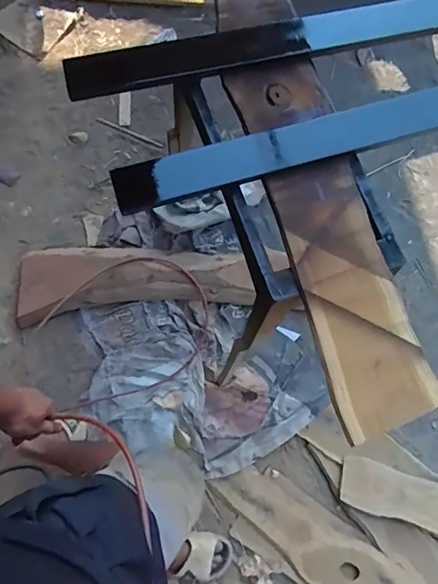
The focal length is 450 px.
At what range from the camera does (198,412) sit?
136.9 centimetres

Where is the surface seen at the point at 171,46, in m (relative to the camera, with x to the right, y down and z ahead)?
(-0.087, -0.445, 0.788)

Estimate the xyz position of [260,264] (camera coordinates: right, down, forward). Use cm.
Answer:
(6.8, -4.6, 72.7)

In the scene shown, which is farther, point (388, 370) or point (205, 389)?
point (205, 389)

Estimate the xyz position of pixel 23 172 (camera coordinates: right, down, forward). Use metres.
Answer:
(-0.649, -0.399, 1.488)

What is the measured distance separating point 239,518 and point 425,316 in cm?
82.7

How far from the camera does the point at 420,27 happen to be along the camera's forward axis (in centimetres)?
85.2

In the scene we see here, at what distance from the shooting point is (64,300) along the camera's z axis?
1.346 m

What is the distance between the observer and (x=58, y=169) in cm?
152.0

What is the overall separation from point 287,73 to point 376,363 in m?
0.541

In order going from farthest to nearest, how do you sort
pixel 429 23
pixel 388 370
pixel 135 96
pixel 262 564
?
pixel 135 96 → pixel 262 564 → pixel 429 23 → pixel 388 370

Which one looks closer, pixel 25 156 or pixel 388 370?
pixel 388 370

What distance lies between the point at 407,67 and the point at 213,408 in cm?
157.9

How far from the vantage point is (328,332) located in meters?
0.691

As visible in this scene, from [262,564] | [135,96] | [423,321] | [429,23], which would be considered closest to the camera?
[429,23]

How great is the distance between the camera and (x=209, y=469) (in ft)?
4.348

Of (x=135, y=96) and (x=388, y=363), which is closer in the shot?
(x=388, y=363)

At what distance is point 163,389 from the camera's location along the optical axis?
1377 millimetres

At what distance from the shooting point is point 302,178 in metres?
0.751

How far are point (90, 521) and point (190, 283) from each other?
39.42 inches

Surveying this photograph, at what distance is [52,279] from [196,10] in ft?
3.834

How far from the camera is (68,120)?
156.3 centimetres

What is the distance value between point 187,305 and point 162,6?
1.226m
